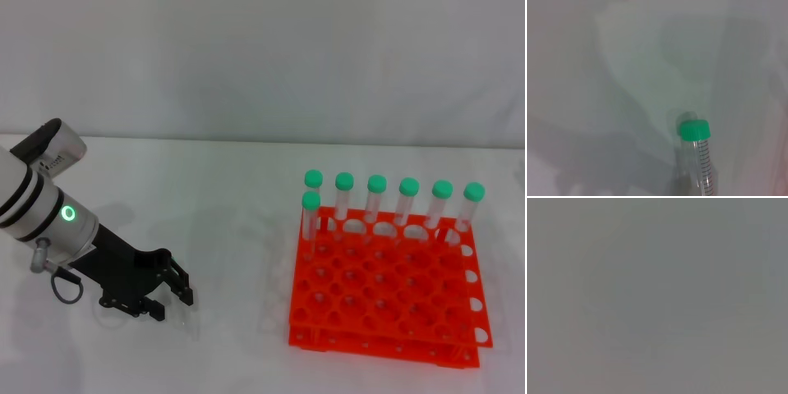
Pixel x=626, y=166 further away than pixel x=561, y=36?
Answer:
yes
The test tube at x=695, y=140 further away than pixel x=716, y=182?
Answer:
no
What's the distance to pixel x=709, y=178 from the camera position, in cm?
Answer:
19.2
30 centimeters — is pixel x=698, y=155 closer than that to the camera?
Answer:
yes
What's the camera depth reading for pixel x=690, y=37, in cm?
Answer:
19.3
